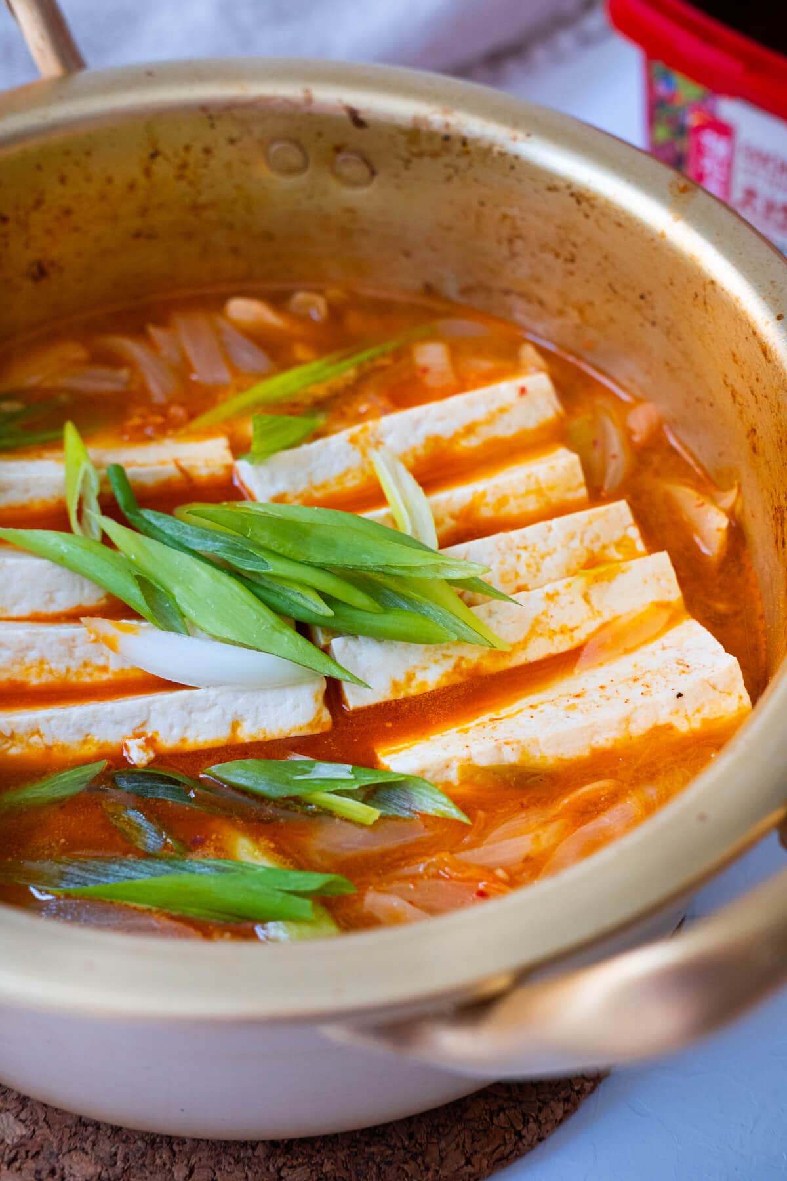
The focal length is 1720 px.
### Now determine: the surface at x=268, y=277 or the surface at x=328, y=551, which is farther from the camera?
the surface at x=268, y=277

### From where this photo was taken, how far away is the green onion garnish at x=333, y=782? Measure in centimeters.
31.5 cm

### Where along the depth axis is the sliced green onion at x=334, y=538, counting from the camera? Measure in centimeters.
33.5 cm

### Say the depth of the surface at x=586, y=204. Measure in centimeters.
36.7 cm

